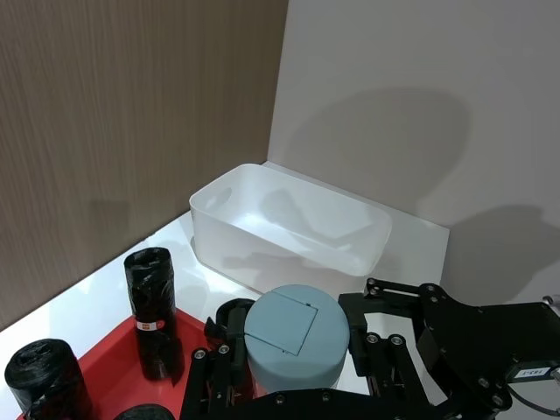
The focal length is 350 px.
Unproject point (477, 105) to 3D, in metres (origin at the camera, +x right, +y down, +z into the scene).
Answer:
(0.384, -0.195, 0.669)

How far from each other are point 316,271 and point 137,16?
1.335ft

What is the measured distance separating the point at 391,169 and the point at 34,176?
0.679 m

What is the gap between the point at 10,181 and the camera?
0.378m

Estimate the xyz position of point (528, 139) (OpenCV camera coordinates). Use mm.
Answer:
(475, -126, 654)

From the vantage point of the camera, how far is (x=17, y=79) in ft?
1.147

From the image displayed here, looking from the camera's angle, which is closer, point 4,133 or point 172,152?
point 4,133

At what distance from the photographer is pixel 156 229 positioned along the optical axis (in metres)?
0.641

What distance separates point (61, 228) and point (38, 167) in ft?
0.313

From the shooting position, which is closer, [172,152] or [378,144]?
[172,152]

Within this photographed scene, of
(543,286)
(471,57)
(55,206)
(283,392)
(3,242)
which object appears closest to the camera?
(283,392)

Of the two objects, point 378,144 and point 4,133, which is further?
point 378,144

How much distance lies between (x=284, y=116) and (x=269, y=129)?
5.3 centimetres

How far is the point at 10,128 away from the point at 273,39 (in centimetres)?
55.3

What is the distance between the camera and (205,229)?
1.741ft

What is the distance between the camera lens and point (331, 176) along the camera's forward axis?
88.0 cm

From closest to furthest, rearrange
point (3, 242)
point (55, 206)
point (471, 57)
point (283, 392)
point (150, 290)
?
point (283, 392), point (150, 290), point (3, 242), point (55, 206), point (471, 57)

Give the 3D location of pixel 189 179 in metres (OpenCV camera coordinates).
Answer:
(-0.179, -0.049, 0.671)

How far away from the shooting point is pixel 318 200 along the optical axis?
63.4 cm

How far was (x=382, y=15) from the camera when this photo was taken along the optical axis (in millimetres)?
679

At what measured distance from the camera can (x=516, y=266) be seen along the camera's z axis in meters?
0.759

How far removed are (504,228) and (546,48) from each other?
0.355m

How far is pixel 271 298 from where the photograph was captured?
0.179 metres
